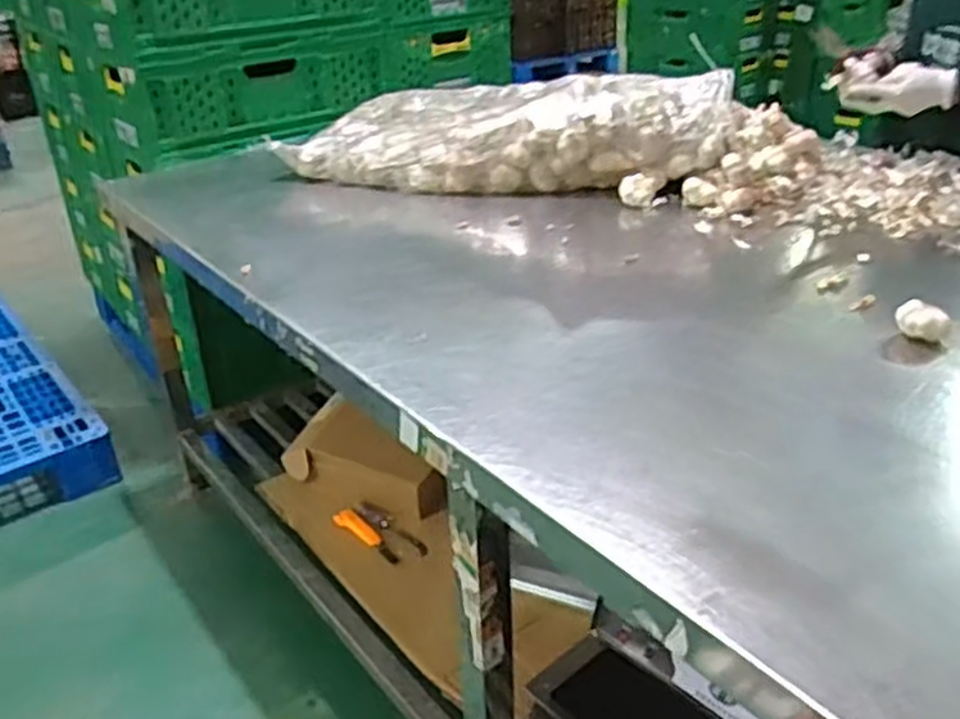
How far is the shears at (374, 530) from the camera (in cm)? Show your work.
Edges: (348, 508), (421, 557)
Actual span across the view ≈ 17.2 cm
Apparent span = sqrt((421 - 348)^2 + (557 - 508)^2) = 88 px
Focal length ≈ 850 px
Distance = focal length * actual span / apparent span = 850 * 17.2 / 88 = 166.1 cm
